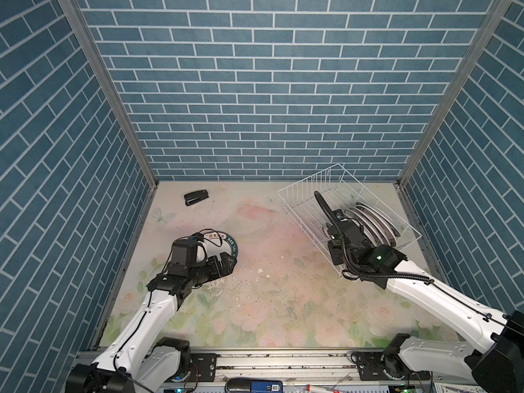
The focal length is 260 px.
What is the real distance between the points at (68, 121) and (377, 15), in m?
0.938
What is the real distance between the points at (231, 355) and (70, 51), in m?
1.013
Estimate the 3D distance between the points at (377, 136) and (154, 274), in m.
1.027
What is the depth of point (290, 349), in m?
0.788
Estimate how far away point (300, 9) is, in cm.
74.4
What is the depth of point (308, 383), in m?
0.736
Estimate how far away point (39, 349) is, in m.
0.639
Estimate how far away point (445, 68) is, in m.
0.876
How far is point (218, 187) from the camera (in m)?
1.224
